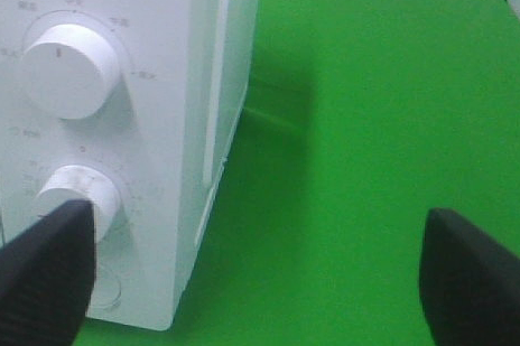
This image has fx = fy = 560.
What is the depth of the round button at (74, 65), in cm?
23.2
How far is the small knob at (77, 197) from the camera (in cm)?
25.1
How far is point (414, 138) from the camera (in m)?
0.552
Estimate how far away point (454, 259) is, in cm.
10.7
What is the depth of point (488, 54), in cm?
75.0
